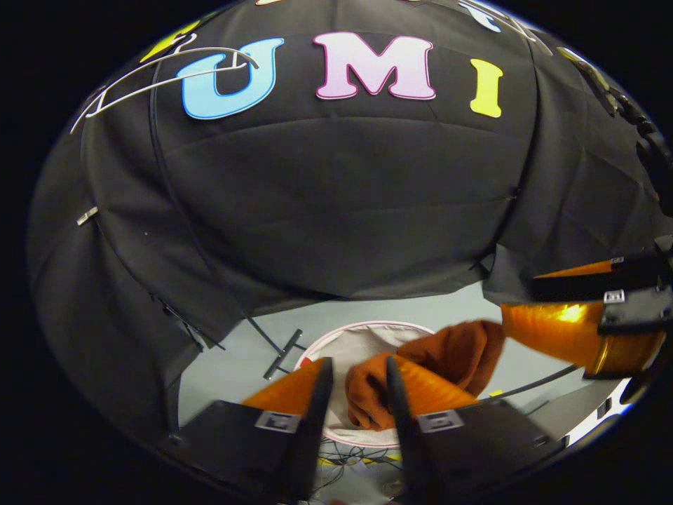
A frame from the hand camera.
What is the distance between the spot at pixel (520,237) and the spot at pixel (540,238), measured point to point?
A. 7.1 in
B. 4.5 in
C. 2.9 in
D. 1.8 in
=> B
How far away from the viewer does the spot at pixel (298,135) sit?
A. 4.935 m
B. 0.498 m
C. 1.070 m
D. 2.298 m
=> B
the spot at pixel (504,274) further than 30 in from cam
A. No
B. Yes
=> B
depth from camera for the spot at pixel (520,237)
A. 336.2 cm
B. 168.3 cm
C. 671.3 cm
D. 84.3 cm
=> D
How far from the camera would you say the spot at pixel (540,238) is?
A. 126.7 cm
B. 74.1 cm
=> B
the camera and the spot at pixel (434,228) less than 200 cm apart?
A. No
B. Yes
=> B
